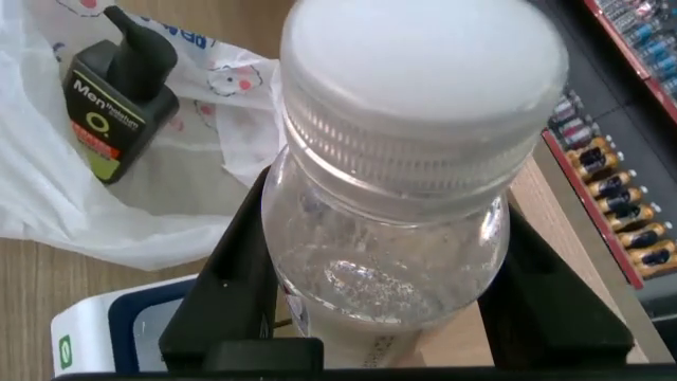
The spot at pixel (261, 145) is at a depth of 423 millimeters.
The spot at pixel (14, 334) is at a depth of 213 millimeters.
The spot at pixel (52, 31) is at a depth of 271 millimeters.
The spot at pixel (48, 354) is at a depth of 218 millimeters.
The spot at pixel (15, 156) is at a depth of 191 millimeters.
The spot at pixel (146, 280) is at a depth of 277 millimeters.
